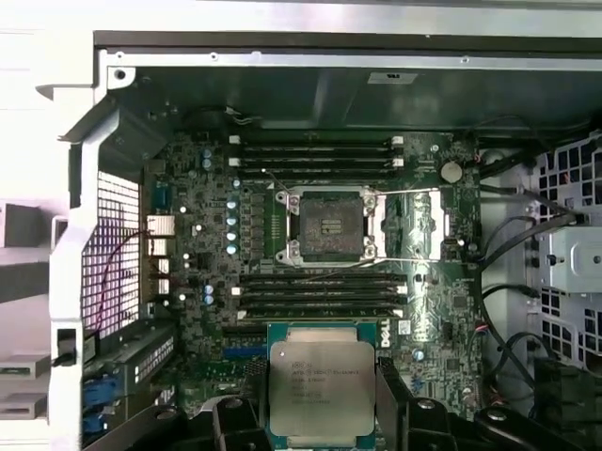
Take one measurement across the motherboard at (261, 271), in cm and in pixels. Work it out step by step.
Real span ≈ 29.2 cm
Edges: (150, 270), (468, 274)
Apparent span = √((468 − 150)² + (274 − 270)²) = 318 px
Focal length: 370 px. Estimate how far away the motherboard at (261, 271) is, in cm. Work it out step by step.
Depth = focal length × real span / apparent span = 370 × 29.2 / 318 = 34.0 cm
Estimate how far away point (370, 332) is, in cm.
16.0
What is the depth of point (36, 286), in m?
0.337
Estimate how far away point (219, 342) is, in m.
0.342
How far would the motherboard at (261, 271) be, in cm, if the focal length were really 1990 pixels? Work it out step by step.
Depth = focal length × real span / apparent span = 1990 × 29.2 / 318 = 182.7 cm
